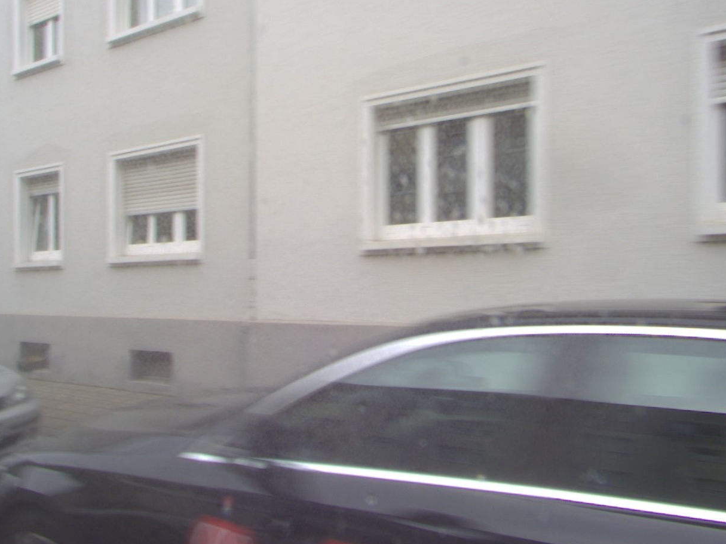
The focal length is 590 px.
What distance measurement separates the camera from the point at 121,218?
8.42 metres

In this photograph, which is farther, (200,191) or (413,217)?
(413,217)

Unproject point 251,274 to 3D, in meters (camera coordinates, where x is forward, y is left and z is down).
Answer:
(7.14, 1.39, 0.03)

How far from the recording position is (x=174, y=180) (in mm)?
8015

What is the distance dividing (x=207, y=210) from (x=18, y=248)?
4.24m

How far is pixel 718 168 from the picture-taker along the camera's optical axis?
195 inches

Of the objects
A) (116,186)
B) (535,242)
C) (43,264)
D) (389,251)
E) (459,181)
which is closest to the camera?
(535,242)

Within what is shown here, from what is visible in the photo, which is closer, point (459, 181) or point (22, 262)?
point (22, 262)

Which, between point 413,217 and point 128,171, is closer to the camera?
point 128,171

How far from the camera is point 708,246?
191 inches

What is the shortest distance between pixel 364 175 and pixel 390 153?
1.32 ft

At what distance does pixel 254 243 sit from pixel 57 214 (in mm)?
4468

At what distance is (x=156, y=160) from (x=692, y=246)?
6.59 metres

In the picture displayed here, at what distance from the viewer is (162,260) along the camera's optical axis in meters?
7.76

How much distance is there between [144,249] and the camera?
8308mm

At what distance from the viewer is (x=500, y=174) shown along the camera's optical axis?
5.78 m

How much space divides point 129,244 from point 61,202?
191 centimetres

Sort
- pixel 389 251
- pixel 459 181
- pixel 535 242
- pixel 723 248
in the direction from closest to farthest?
1. pixel 723 248
2. pixel 535 242
3. pixel 389 251
4. pixel 459 181

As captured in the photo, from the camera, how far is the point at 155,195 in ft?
26.9

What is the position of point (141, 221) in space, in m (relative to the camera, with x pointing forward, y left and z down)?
(8.75, 3.39, -0.74)

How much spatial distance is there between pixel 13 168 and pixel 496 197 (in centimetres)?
813

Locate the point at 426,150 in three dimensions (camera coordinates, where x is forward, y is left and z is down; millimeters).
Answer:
(6160, -643, -1193)

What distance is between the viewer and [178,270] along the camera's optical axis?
770 centimetres
